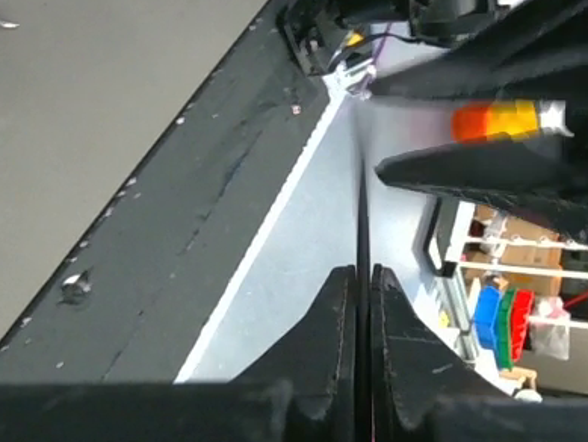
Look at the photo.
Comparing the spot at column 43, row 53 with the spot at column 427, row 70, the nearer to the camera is the spot at column 427, row 70.
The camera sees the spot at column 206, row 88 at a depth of 39.8 cm.
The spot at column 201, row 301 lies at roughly 40.9 cm from the camera.
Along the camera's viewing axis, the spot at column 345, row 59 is 54.1 cm out.
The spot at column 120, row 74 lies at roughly 33.8 cm from the camera.
